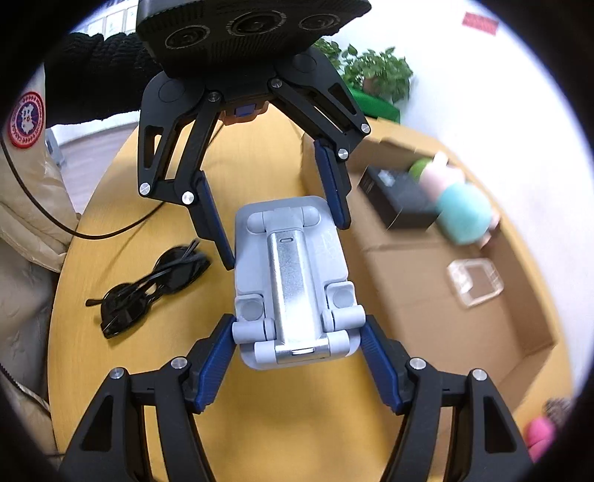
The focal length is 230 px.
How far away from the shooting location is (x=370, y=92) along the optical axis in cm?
102.3

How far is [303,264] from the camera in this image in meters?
0.111

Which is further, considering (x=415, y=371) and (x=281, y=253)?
(x=281, y=253)

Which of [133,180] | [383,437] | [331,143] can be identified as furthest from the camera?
[133,180]

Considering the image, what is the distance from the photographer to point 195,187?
0.098 m

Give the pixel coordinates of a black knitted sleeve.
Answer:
(93, 82)

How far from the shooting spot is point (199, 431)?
13.9cm

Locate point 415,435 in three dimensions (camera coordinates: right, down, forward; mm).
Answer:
(31, 47, 40)

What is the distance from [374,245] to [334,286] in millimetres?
203

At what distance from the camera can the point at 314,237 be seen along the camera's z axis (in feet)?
0.411

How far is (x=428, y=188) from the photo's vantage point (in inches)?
13.82

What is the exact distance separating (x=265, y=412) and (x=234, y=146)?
416mm

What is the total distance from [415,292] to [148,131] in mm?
311

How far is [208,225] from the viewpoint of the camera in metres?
0.104

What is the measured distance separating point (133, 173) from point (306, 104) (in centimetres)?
34.5

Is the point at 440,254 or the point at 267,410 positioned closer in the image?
the point at 267,410

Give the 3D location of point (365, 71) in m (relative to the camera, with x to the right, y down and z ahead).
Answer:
(0.338, -0.917, 0.817)

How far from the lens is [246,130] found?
0.430 meters
